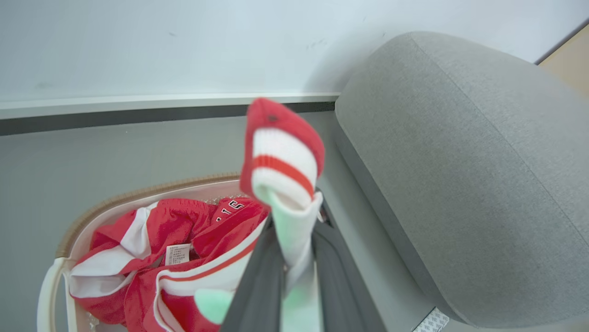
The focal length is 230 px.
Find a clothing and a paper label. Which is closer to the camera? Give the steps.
Clothing: pixel (135, 292), depth ≈ 23.4 cm
Paper label: pixel (176, 251), depth ≈ 26.0 cm
Depths: 23.4 < 26.0
Answer: clothing
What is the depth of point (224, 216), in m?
0.298
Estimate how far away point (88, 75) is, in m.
0.358
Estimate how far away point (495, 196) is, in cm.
31.7
